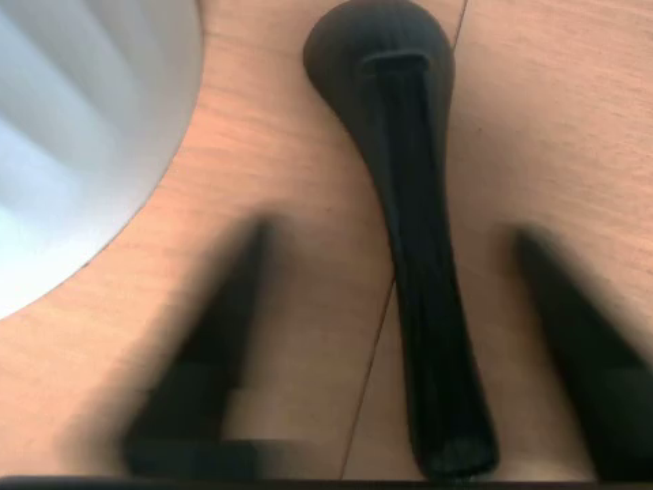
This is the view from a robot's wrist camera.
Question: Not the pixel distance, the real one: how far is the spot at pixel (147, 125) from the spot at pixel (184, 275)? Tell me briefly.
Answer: 46 millimeters

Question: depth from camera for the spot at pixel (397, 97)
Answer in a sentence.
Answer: It's roughly 111 millimeters from the lens.

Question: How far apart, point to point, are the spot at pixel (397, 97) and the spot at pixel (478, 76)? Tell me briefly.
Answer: Around 47 millimeters.

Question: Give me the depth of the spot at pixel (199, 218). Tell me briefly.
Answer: 142 millimeters.

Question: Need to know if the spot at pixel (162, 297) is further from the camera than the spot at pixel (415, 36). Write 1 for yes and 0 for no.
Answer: 1

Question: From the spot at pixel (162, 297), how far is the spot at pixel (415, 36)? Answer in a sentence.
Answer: The distance is about 105 millimeters.

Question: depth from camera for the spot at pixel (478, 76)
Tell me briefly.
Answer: 141 millimeters from the camera.

